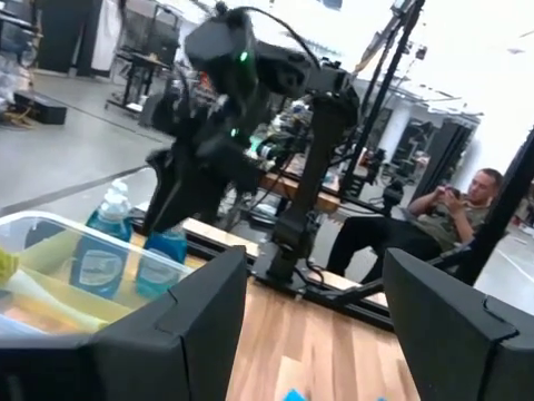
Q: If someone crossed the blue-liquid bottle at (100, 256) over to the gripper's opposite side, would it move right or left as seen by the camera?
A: right
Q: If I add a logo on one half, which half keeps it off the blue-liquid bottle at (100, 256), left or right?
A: right
